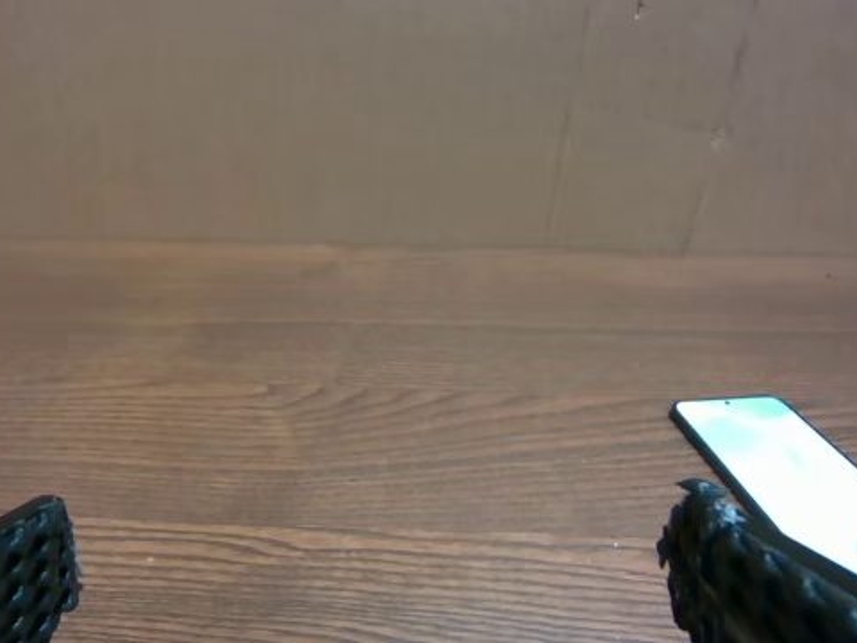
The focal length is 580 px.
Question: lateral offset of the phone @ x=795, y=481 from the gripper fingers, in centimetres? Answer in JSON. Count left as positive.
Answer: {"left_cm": -24.2}

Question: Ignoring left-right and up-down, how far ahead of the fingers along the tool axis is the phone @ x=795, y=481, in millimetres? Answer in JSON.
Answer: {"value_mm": 175}

